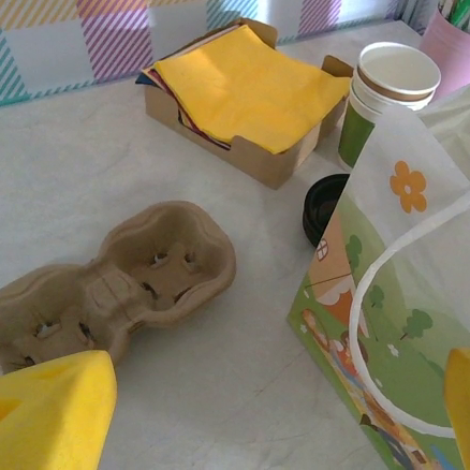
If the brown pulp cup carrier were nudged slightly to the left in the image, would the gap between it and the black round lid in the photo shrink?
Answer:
no
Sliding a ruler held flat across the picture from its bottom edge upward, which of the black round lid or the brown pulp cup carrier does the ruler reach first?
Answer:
the brown pulp cup carrier
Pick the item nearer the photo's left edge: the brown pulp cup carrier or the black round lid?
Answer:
the brown pulp cup carrier
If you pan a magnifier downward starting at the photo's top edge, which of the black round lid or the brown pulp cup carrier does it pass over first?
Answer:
the black round lid
